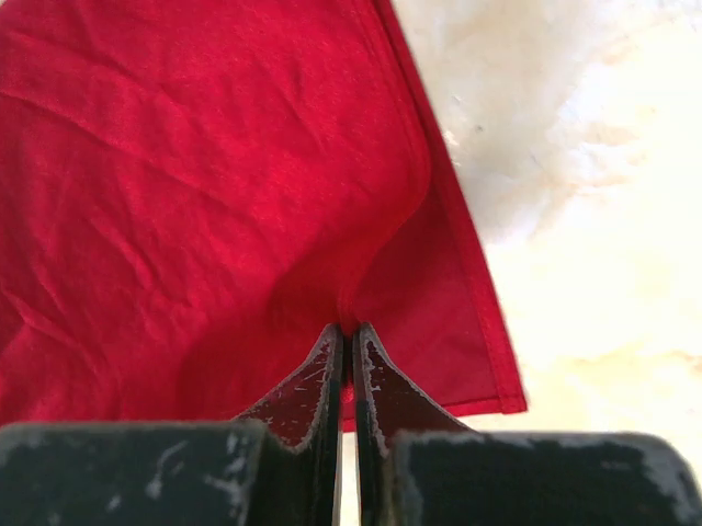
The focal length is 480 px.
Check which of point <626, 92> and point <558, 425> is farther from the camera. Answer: point <558, 425>
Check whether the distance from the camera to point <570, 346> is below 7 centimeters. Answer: no
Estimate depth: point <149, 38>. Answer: 19.5 centimeters
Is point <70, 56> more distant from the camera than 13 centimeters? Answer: yes
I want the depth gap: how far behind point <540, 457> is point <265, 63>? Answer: 14.8 centimeters
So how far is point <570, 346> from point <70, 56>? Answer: 24.6 centimeters
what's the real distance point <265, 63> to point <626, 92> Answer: 12.4 centimeters
